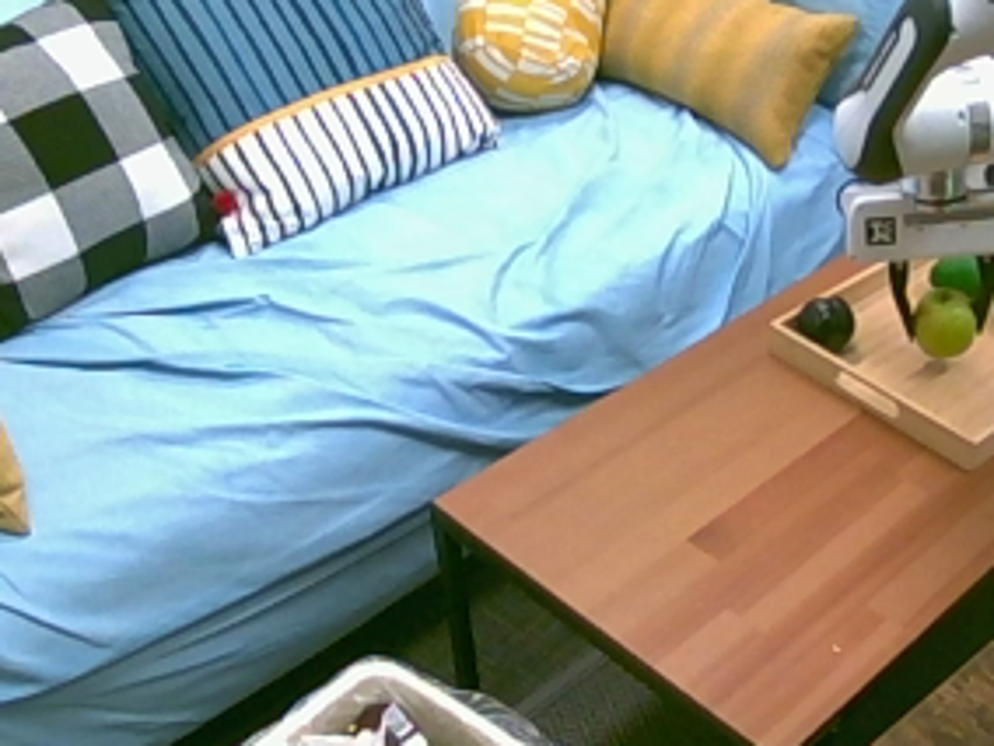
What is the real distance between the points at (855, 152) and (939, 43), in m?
0.171
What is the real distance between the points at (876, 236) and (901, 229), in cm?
2.6
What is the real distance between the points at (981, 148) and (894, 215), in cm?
17.3
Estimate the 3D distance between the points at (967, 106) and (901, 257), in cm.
23.1
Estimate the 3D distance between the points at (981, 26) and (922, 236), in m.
0.367
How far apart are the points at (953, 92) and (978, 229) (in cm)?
21.0
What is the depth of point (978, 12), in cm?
110.6
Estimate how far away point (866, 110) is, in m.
1.256
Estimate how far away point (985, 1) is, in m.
1.099
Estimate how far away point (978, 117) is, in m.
1.274
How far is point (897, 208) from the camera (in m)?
1.437
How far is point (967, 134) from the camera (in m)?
1.275
